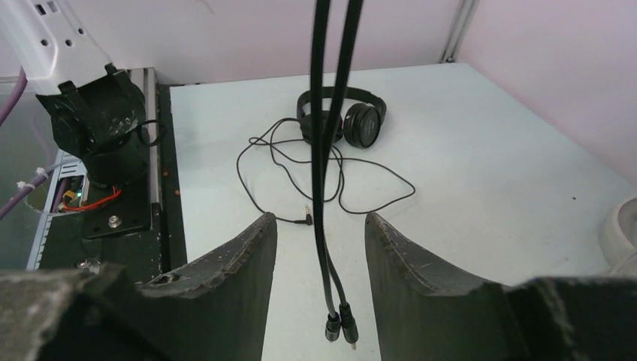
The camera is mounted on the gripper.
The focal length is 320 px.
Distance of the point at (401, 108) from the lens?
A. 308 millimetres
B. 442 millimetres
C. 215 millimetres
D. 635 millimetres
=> D. 635 millimetres
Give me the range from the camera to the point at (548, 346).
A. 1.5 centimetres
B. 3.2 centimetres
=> B. 3.2 centimetres
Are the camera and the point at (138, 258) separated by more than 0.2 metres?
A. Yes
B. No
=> A. Yes
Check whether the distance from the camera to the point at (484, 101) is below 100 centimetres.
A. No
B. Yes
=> B. Yes
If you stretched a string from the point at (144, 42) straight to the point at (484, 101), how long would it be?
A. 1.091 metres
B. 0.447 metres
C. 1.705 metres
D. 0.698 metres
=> D. 0.698 metres
